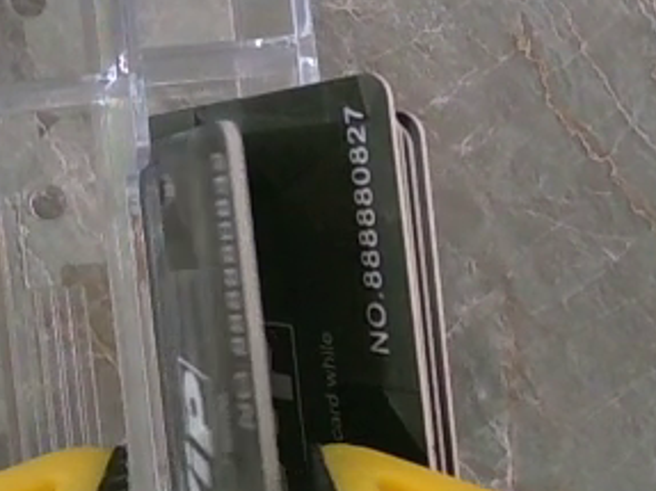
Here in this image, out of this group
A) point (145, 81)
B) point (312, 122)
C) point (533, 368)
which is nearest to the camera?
point (312, 122)

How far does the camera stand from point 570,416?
8.83 inches

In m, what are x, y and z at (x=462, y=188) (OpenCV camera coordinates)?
(0.031, -0.014, 0.215)

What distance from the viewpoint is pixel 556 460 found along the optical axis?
8.84 inches

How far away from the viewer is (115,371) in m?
0.20

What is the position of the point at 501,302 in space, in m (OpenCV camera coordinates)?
(0.040, 0.013, 0.219)

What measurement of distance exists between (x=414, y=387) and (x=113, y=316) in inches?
4.61

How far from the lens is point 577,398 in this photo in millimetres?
224

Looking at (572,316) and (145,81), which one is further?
(572,316)

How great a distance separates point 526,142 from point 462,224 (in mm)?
25

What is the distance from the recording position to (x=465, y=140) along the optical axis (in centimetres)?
21.4

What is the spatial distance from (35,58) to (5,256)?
0.05 m

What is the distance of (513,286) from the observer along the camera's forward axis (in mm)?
219

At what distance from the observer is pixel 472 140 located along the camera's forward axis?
21.4 cm

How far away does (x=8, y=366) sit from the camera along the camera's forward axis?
20.0 cm

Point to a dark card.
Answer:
[218,298]

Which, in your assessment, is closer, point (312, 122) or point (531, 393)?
point (312, 122)

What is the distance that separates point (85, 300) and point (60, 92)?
1.89 inches
